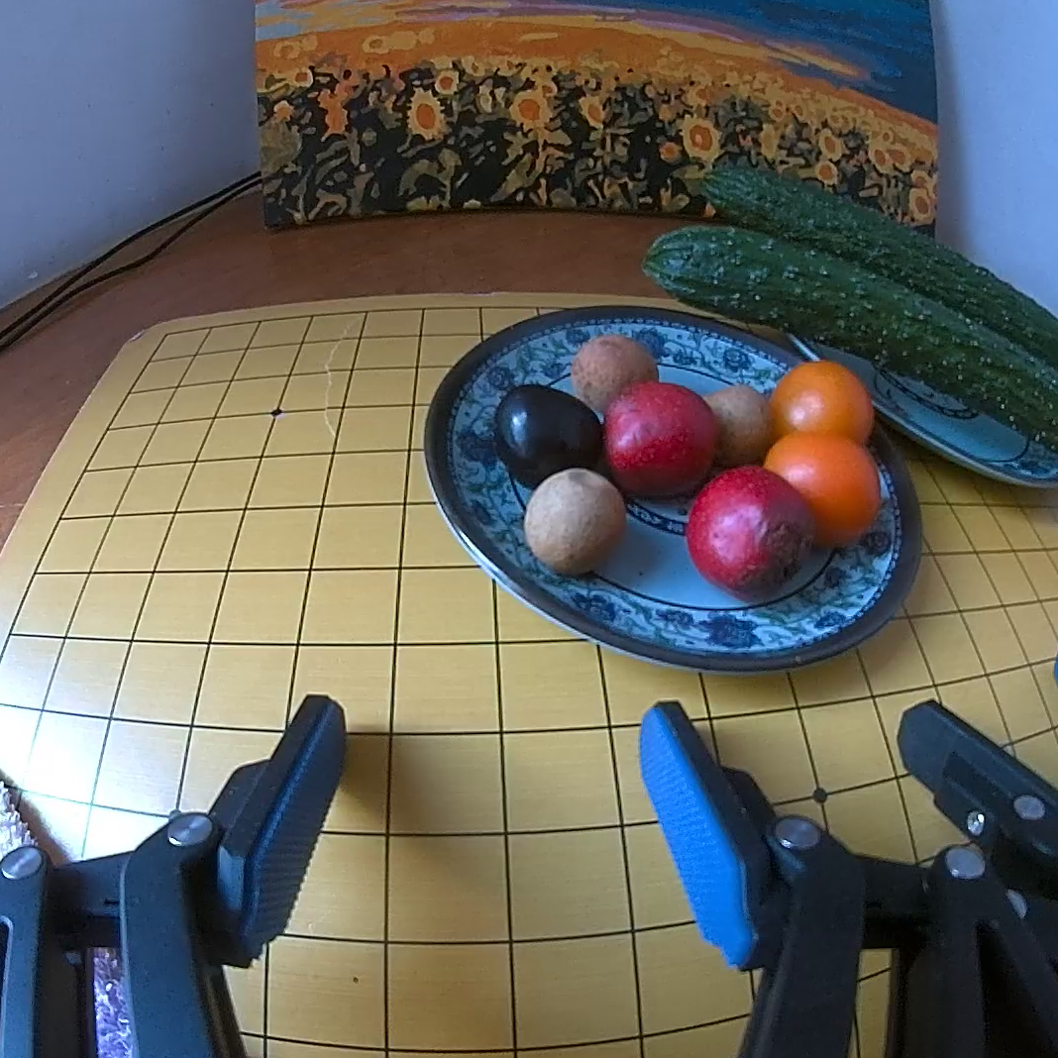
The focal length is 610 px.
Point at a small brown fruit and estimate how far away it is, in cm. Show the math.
Position in the image: (577, 511)
Opposite edges: (541, 561), (605, 478)
Size in pixels = sqrt((605 - 541)^2 + (561 - 478)^2) = 105 px
True size: about 2.4 cm
Distance from the camera = focal length * true size / size in pixels = 610 * 2.4 / 105 = 13.9 cm
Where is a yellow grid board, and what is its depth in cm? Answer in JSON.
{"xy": [494, 981], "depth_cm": 9.2}
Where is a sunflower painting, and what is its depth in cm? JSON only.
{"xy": [462, 42], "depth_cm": 26.2}
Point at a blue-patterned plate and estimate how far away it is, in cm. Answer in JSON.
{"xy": [649, 605], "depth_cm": 13.8}
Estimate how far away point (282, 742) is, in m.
0.09
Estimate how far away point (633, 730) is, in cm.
12.5
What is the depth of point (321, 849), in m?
0.11
